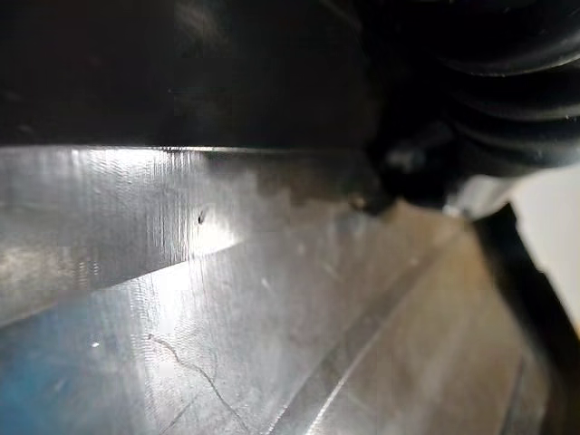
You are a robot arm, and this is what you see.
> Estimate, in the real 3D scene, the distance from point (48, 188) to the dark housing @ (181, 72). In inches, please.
~2.1 inches
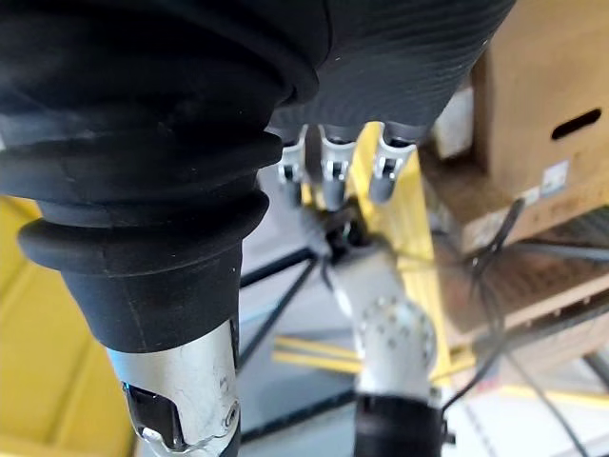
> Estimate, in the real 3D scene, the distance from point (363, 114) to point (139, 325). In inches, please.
~3.8 inches
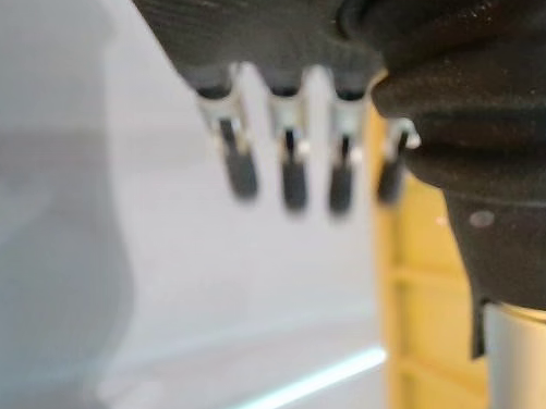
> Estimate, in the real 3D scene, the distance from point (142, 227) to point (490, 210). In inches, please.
~24.0 inches
